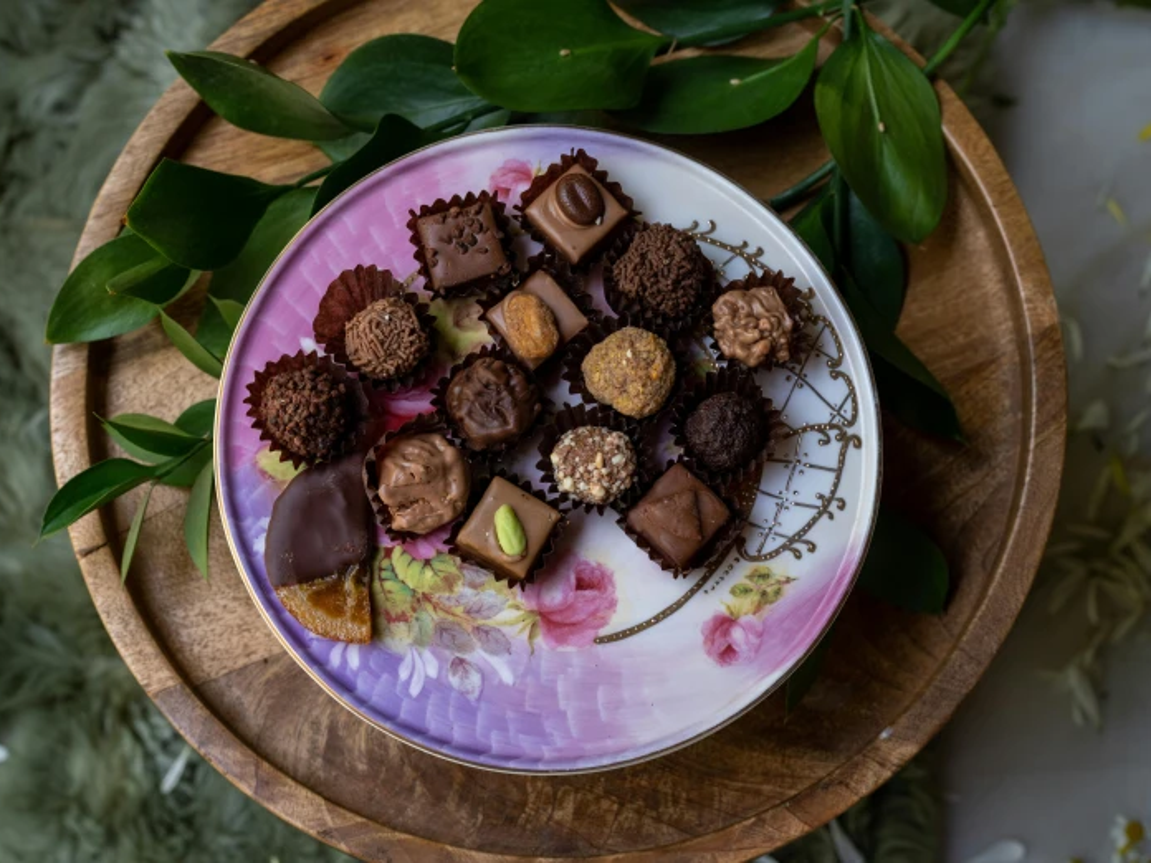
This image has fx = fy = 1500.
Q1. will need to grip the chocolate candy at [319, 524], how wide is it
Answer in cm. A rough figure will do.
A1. 3 cm

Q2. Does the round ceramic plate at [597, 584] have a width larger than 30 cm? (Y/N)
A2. N

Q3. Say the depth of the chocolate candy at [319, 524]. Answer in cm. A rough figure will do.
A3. 45 cm

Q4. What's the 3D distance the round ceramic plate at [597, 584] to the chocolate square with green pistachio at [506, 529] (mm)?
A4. 37 mm

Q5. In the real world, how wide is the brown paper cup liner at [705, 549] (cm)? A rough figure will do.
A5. 4 cm

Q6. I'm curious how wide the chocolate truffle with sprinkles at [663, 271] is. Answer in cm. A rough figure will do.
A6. 3 cm

